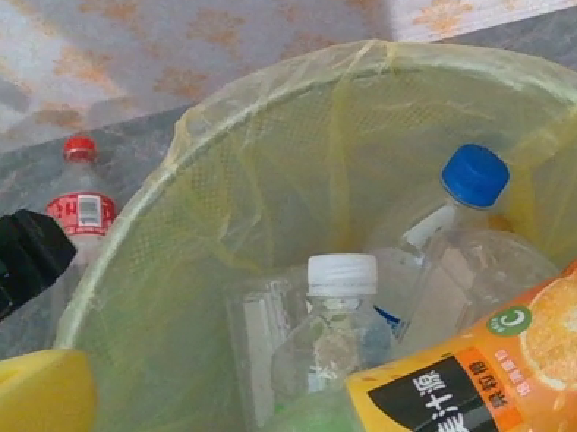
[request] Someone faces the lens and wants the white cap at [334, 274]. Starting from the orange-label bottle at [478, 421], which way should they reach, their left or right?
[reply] right
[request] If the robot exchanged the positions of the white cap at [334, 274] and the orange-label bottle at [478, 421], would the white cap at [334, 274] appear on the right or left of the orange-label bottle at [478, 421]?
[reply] right
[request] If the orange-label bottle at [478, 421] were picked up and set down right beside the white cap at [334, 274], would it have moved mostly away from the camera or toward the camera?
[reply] away from the camera
